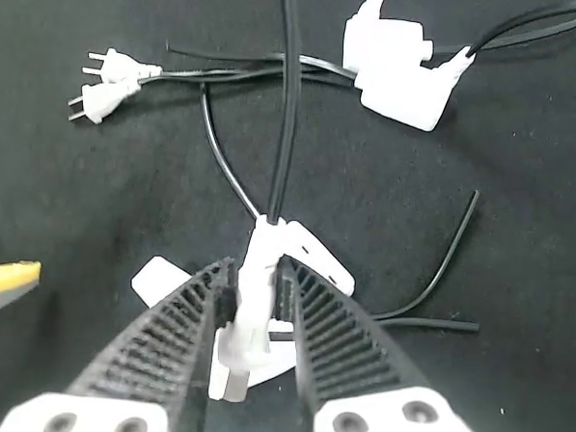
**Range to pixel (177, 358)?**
3.6 in

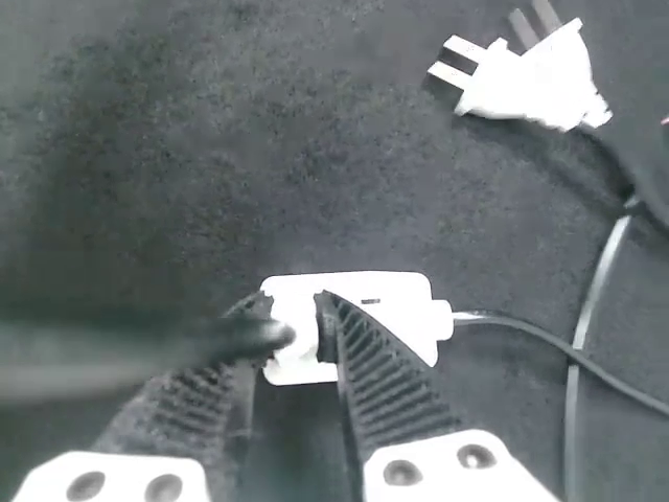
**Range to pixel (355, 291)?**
5.5 in

